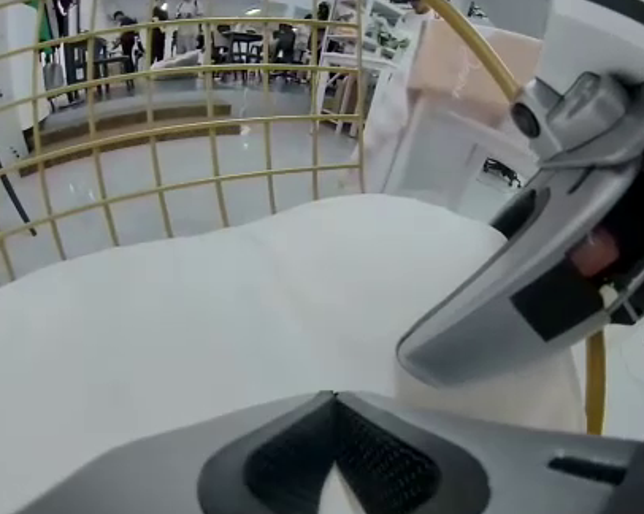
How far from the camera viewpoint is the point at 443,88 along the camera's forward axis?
46.6cm

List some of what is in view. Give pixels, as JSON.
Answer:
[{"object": "cushion", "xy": [146, 337]}]

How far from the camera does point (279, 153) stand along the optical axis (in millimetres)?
1676

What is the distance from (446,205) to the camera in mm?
1130

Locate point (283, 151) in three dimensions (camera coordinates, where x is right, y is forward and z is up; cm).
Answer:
(-28.7, 170.2, 77.7)

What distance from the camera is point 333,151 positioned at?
6.577ft

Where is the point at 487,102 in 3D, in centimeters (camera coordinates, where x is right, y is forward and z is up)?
(34.0, 39.8, 33.4)

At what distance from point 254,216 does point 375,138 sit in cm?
59.1

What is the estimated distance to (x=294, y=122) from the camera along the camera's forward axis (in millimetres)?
2475

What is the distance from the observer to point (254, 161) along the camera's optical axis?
58.45 inches

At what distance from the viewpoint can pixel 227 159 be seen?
4.760 feet

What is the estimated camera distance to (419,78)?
1.651 ft

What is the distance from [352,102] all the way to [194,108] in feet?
5.407

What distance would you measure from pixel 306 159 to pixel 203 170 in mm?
704

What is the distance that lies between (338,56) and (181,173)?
5.090 ft
